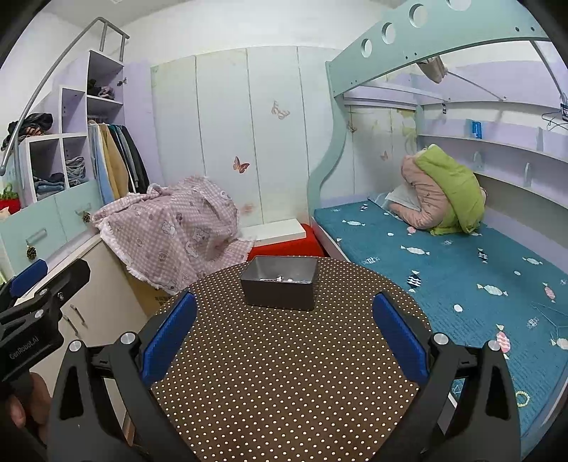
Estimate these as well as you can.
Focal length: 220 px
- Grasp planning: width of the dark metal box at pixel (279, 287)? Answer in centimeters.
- 14.0 centimeters
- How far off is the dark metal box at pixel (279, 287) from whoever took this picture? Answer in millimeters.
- 390 millimeters
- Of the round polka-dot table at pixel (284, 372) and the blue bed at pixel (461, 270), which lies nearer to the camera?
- the round polka-dot table
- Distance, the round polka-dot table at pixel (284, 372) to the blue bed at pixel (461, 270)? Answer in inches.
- 38.8 inches
